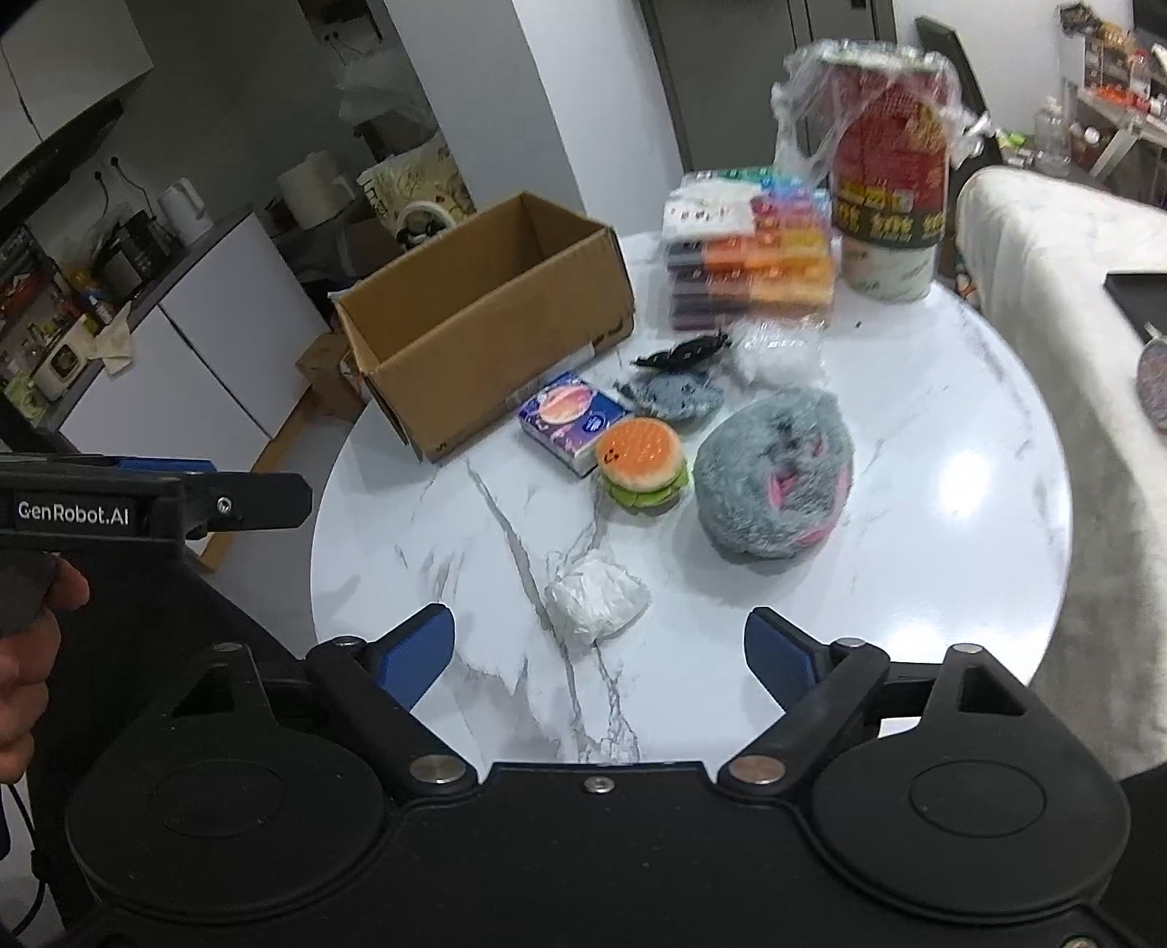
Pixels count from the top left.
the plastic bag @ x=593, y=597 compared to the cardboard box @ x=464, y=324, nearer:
The plastic bag.
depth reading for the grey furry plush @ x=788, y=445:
259 millimeters.
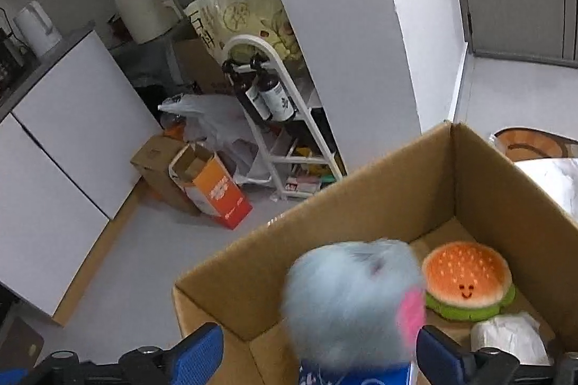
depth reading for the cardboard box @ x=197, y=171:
1202 millimeters.
